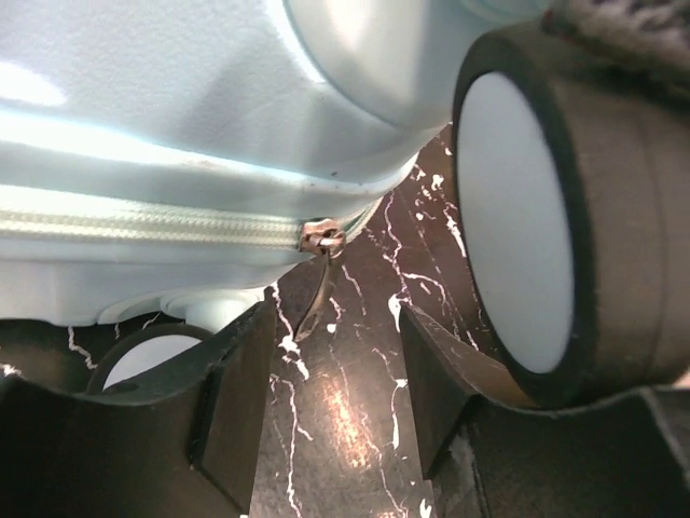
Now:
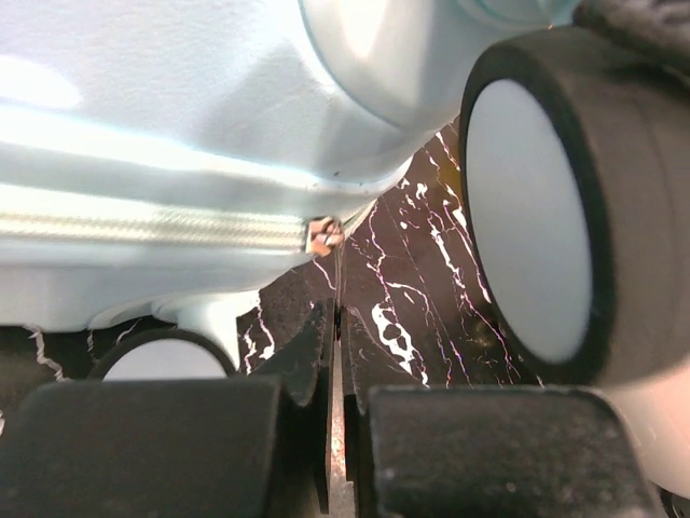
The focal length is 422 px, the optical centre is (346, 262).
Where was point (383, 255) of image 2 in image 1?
[399, 246]
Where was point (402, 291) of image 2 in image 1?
[419, 282]
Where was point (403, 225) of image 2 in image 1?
[419, 216]
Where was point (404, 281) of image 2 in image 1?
[421, 271]
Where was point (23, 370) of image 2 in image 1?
[55, 357]
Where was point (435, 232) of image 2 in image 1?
[451, 223]
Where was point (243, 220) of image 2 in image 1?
moved
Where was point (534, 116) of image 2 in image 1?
moved
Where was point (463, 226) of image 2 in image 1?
hidden
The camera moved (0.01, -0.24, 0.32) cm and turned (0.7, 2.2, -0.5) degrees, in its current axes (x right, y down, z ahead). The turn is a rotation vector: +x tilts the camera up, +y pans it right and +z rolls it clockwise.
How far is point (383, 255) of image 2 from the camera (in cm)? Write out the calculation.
In image 1: (399, 246)
Lens distortion: small
Corrected for the turn = (399, 246) rotated by (-0.7, -2.2, 0.5) degrees = (383, 252)
Shift in y = 252 - 255 = -3 px, too small to triangulate
Depth by eye: about 31.7 cm
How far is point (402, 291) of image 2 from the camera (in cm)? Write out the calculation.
In image 1: (419, 282)
Lens distortion: small
Corrected for the turn = (419, 282) rotated by (-0.7, -2.2, 0.5) degrees = (402, 288)
Shift in y = 288 - 291 = -3 px, too small to triangulate
Depth by eye: about 31.1 cm
